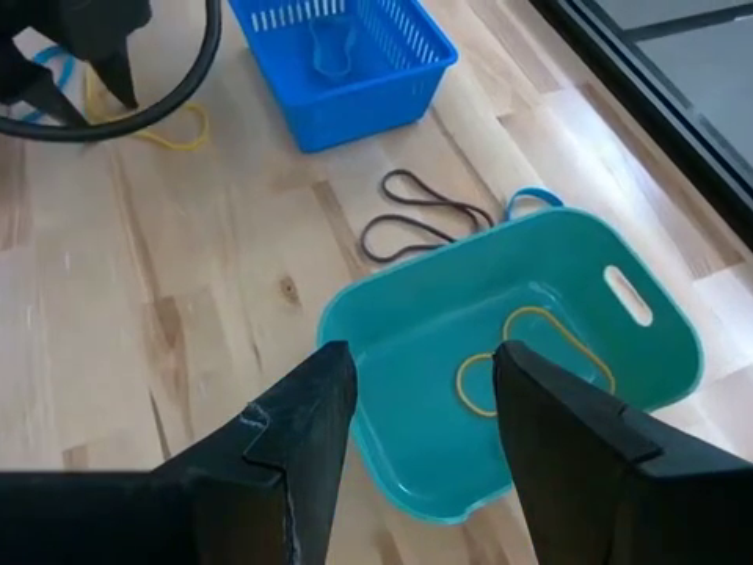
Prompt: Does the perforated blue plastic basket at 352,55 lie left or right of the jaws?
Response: I'd say left.

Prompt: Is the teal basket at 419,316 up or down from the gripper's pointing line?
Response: Shift down.

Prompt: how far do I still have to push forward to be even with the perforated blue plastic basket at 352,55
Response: It's 32.3 cm.

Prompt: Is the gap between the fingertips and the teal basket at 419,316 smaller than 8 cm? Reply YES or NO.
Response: NO

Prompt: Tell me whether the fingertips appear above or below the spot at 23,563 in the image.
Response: The fingertips appear above the spot at 23,563 in the image.

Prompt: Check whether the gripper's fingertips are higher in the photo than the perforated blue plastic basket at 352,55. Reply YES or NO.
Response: NO.

